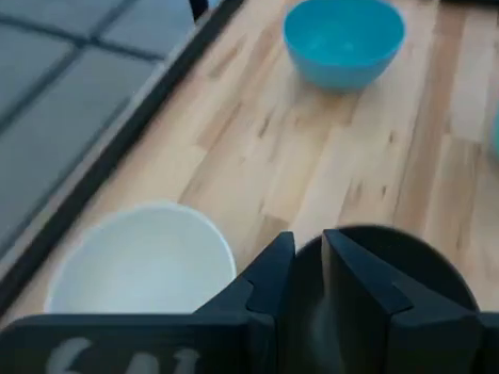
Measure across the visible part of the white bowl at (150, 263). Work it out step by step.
Real size ≈ 14.0 cm
Opposite edges: (67, 257), (232, 257)
Apparent size = 232 − 67 = 165 px
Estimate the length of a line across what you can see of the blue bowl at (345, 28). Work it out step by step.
Real size ≈ 14.3 cm
Opposite edges: (286, 42), (402, 42)
Apparent size = 402 − 286 = 116 px
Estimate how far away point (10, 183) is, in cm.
150.7
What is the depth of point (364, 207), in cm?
37.6
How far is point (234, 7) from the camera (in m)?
0.577
